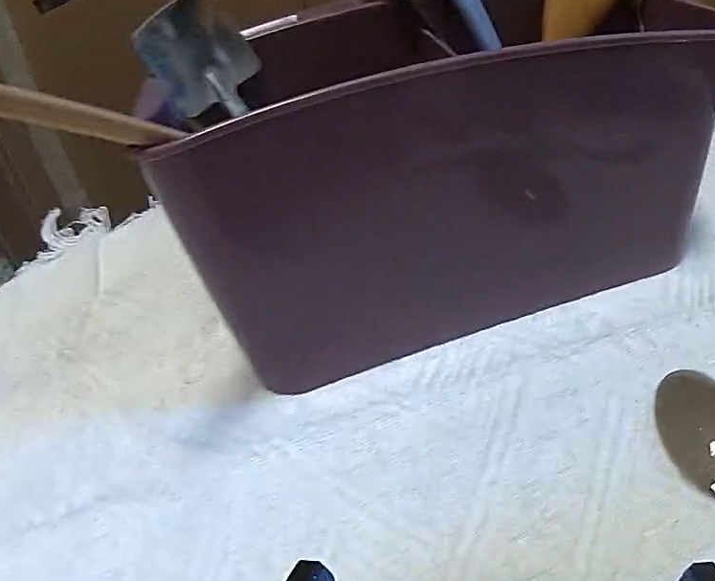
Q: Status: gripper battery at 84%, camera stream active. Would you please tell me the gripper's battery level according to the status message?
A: The gripper's battery level is 84%.
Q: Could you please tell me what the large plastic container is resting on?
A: A white cloth
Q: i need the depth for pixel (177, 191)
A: 6.0 inches
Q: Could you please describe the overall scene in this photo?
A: A dark purple plastic container holding several tools or utensils stands on a white, textured cloth with a fringed edge. A shiny, rounded object is partly visible at the right, and two dark tips poke in at the bottom edge. The background behind the cloth is brownish.
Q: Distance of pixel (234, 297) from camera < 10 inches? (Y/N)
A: Y
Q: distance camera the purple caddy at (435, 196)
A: 6.6 inches
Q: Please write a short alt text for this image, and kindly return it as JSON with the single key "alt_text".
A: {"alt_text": "A purple plastic container with tools sticking out of it, on a white fringed cloth"}
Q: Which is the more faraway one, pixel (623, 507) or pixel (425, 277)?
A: pixel (425, 277)
